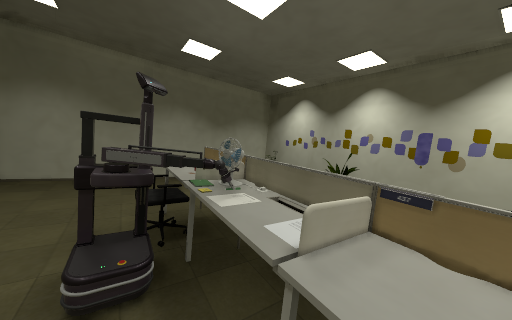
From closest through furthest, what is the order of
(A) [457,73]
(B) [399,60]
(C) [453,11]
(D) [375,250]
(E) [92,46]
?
(D) [375,250]
(C) [453,11]
(A) [457,73]
(B) [399,60]
(E) [92,46]

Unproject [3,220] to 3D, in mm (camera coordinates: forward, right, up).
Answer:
(2124, -2763, -662)

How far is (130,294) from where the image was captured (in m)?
1.237

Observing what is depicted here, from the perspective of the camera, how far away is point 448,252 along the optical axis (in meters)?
0.746

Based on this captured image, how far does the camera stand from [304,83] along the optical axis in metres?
4.802

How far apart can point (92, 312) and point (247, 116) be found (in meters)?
5.318

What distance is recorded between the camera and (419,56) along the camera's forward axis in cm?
298.2

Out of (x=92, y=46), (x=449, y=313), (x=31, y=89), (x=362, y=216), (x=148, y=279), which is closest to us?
(x=449, y=313)

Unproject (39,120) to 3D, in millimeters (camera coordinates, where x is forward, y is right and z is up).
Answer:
(3523, -3930, 717)

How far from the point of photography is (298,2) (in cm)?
212.8

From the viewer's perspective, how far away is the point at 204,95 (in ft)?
16.818

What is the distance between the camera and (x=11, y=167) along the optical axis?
3410 mm

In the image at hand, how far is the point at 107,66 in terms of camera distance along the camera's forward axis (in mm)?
3952

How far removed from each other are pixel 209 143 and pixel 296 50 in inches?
126.95

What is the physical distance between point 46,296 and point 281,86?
209.54 inches

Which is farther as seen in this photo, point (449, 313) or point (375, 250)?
point (375, 250)

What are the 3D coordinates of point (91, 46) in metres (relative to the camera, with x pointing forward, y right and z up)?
(3.779, -3.203, 2.210)

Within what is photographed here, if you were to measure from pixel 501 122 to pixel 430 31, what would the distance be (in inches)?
58.19

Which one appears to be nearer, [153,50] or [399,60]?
[399,60]

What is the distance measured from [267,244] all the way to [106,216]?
8.650 ft

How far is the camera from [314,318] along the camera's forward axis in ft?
4.283

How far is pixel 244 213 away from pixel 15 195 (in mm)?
3902

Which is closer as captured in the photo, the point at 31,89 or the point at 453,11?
the point at 453,11
